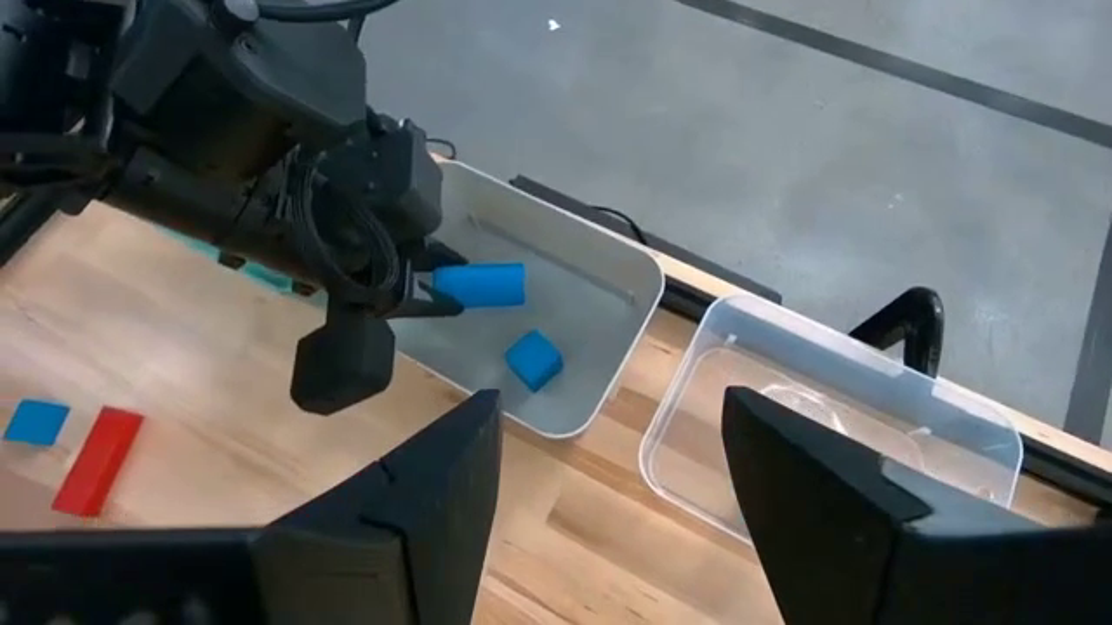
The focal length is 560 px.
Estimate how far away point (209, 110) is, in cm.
20.4
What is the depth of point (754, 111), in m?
1.591
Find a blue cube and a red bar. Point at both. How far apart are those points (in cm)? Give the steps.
Blue cube: pixel (534, 358), depth ~ 40.8 cm
Red bar: pixel (82, 493), depth ~ 40.1 cm
Offset across the image ~ 34.0 cm
Depth offset = 40.8 - 40.1 = 0.7 cm
Distance = sqrt(offset across the image**2 + depth offset**2) = sqrt(34.0**2 + 0.7**2) = 34.0 cm
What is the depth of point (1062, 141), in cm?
150.0
